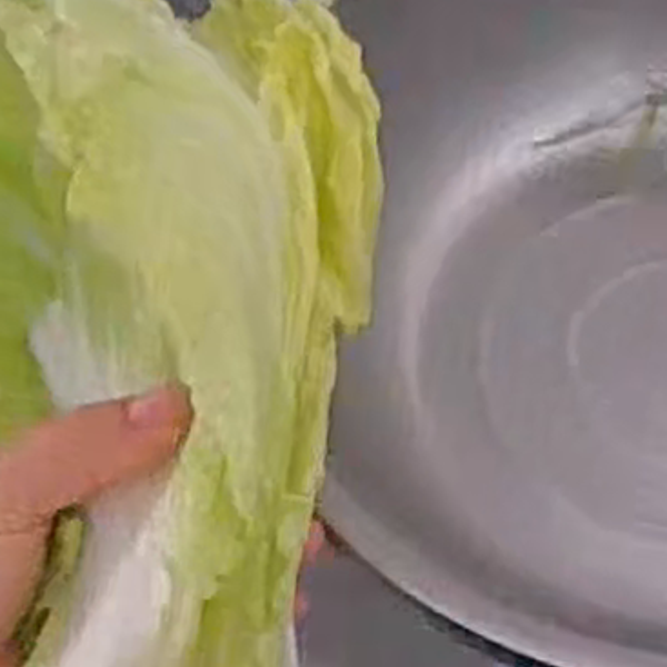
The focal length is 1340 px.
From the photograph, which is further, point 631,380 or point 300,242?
point 631,380

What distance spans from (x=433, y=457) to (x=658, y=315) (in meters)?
0.100

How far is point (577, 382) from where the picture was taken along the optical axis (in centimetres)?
45.8

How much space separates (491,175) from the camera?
49.3 cm

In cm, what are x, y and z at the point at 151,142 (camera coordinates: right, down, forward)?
(-3.5, -3.7, 27.1)

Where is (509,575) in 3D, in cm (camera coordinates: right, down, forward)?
(5.5, 7.5, 41.1)

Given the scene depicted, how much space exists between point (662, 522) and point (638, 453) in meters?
0.028

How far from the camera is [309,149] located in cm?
30.3

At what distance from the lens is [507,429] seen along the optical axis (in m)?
0.447

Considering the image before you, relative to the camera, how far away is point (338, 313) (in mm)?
307

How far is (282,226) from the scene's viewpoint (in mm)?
296

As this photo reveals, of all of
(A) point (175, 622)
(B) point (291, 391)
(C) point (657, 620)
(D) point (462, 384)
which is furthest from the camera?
(D) point (462, 384)

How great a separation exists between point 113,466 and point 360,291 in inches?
2.71

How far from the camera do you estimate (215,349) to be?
10.68 inches

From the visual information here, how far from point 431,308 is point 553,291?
0.147 feet

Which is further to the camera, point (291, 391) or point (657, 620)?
point (657, 620)

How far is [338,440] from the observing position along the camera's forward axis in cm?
42.9

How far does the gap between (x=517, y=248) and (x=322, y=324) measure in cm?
19.0

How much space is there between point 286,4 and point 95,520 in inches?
4.86

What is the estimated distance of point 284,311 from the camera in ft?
0.975

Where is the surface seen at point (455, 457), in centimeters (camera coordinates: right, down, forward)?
(4.0, 4.0, 43.7)

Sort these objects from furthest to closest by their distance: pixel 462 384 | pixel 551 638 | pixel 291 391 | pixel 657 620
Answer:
pixel 462 384 → pixel 657 620 → pixel 551 638 → pixel 291 391

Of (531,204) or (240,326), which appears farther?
(531,204)
